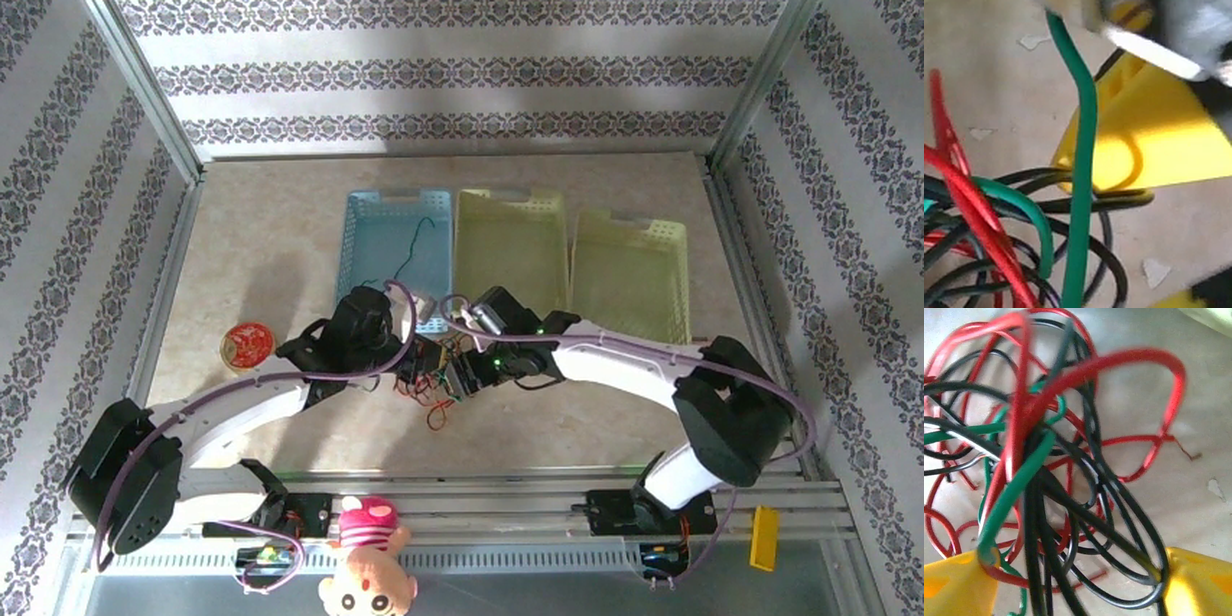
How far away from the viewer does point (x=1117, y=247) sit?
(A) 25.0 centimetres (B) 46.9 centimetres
A
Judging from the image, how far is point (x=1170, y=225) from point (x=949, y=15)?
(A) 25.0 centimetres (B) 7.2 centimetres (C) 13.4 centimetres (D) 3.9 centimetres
C
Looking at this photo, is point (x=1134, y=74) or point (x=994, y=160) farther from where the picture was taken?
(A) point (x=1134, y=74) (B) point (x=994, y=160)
B
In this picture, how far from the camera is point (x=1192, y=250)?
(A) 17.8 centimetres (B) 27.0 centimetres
B
